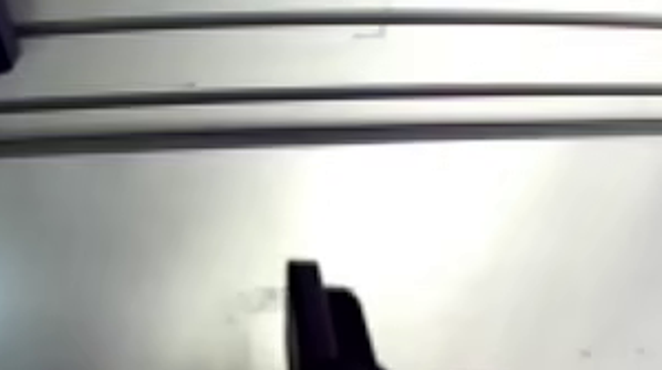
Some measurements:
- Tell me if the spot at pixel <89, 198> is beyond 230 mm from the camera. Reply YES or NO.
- YES
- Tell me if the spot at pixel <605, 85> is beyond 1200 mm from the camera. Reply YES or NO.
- NO
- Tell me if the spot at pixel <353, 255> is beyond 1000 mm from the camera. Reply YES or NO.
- NO
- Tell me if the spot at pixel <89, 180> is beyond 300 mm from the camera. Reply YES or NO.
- YES
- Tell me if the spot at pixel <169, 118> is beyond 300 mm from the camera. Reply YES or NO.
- YES
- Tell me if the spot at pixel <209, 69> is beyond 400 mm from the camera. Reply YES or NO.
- YES
